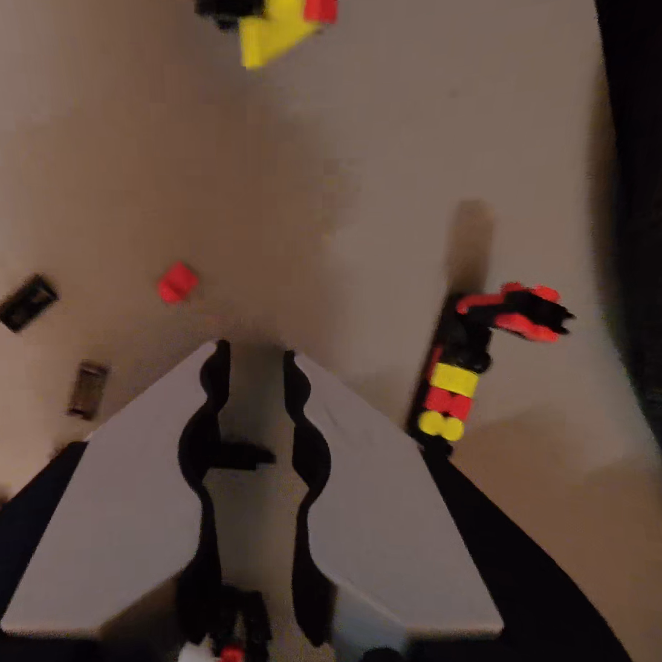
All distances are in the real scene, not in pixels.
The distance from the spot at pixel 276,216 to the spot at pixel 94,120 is 5.8 cm.
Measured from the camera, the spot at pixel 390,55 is 17.6 cm away.
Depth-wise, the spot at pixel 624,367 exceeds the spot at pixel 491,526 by 13.0 cm.
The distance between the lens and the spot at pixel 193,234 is 14.9 cm.
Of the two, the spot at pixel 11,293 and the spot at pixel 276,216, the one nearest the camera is the spot at pixel 11,293.
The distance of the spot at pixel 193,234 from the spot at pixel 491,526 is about 11.5 cm.
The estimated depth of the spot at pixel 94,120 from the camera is 14.0 cm.
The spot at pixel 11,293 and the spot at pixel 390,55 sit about 13.9 cm from each other.
